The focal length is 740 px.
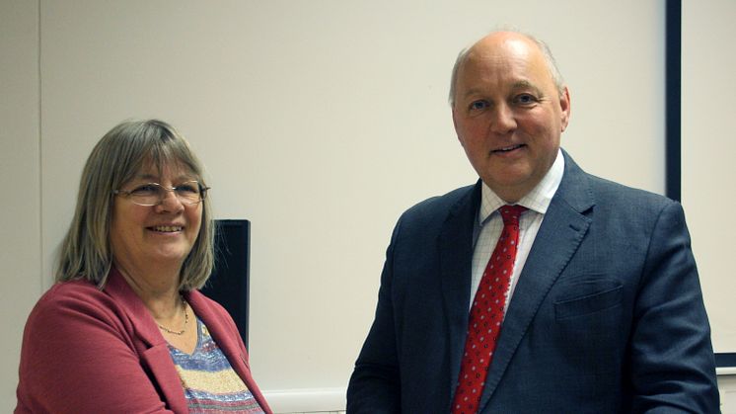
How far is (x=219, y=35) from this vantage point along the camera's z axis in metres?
2.58

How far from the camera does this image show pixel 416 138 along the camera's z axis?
2707 mm

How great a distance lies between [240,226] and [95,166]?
74cm

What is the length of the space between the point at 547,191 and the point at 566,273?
0.64 feet

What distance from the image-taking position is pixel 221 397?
5.33 feet

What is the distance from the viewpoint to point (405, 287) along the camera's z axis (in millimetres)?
1503

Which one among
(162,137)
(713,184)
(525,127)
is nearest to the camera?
(525,127)

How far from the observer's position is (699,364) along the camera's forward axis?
1170mm

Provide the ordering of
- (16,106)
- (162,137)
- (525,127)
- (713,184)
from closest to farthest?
(525,127) → (162,137) → (16,106) → (713,184)

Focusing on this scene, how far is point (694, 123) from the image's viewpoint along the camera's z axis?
287 centimetres

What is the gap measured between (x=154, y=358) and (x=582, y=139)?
1.92 m

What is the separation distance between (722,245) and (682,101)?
22.7 inches

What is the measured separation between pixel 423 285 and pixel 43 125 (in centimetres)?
160

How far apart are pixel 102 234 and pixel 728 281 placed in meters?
2.36

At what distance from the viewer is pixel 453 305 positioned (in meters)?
1.39

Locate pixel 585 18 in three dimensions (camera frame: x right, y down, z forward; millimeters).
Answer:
(833, -721, 2848)

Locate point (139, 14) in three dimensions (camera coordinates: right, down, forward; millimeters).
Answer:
(-777, -654, 2529)

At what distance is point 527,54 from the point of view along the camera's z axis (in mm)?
1415

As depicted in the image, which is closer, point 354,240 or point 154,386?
point 154,386

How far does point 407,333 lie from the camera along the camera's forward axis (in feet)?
4.76

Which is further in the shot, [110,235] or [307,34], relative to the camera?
[307,34]

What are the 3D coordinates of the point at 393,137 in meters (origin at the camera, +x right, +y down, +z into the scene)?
(0.09, -0.25, 2.69)

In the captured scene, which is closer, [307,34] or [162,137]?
[162,137]
